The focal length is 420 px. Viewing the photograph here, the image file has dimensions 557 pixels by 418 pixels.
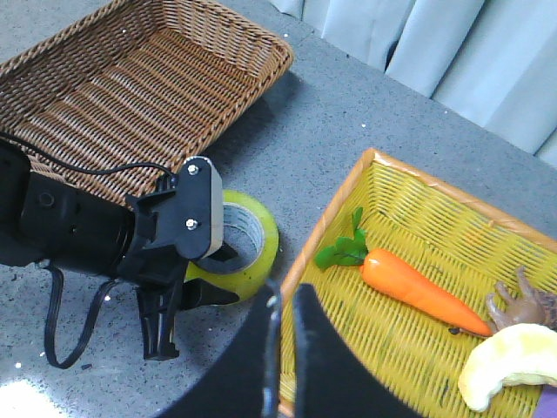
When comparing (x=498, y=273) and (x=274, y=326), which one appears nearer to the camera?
(x=274, y=326)

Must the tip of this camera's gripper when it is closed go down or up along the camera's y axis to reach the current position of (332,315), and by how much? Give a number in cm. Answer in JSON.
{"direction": "down", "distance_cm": 8.4}

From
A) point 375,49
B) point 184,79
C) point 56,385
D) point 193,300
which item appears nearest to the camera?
point 193,300

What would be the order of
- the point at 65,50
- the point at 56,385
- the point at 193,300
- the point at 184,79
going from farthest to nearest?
1. the point at 184,79
2. the point at 65,50
3. the point at 56,385
4. the point at 193,300

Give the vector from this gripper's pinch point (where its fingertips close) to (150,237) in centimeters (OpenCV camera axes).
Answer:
(-9.0, -0.6, 17.6)

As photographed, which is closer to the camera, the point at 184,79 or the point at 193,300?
the point at 193,300

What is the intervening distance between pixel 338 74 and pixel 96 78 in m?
0.334

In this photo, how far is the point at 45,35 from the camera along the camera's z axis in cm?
59.9

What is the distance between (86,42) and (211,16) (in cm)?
16.2

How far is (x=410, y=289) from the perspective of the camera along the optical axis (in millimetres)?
423

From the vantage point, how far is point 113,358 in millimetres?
394

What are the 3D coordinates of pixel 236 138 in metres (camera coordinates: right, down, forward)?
(-0.059, -0.080, 0.547)

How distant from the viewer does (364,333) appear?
42.7cm

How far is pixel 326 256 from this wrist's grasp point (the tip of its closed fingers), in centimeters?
30.5

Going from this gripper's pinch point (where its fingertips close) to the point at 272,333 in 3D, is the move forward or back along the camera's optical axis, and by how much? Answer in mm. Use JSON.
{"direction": "back", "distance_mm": 31}

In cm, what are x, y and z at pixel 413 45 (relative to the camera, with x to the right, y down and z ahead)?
(17.9, -20.9, 58.1)

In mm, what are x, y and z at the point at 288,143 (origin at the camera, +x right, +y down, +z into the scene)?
(9, -74, 556)

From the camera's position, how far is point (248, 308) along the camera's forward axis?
434 mm

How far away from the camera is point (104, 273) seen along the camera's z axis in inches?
11.60

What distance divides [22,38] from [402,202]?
55.3 cm

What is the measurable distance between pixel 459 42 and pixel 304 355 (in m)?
0.578

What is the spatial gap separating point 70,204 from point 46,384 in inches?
8.08

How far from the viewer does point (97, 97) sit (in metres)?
0.536

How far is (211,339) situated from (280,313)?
0.342 metres

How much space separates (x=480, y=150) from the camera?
591 millimetres

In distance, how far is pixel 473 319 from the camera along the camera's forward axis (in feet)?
1.382

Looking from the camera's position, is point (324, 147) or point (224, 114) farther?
point (324, 147)
